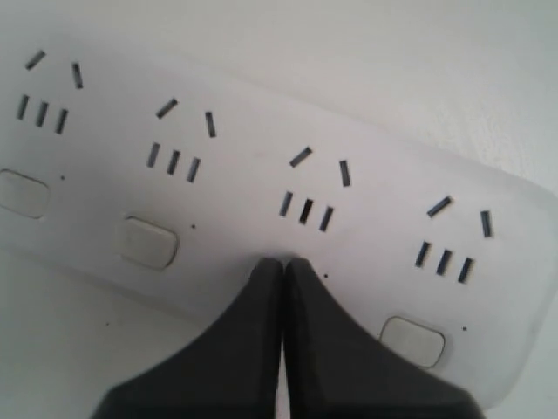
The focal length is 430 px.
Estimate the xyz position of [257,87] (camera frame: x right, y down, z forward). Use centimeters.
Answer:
(-0.6, -3.1, 13.3)

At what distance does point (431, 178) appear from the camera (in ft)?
0.425

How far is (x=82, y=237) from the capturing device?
0.453ft

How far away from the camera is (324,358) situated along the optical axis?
68mm

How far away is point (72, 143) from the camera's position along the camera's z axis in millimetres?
136

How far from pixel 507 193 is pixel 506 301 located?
0.032 metres

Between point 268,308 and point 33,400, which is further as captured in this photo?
point 33,400

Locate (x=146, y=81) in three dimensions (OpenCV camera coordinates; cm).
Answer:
(-4.1, -3.3, 13.4)

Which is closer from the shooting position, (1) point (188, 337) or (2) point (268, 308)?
(2) point (268, 308)

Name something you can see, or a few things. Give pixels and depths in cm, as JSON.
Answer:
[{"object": "end switch", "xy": [411, 341], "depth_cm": 13.2}, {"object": "strip", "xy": [245, 131], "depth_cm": 13.2}]

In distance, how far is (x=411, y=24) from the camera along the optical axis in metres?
0.139

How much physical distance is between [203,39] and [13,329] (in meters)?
0.123

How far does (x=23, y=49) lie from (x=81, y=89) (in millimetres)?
22

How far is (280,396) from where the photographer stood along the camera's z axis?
152mm

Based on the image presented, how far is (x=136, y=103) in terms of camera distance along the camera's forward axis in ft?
0.441

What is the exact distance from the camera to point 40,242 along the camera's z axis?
139 millimetres

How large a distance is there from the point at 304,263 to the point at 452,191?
0.052m
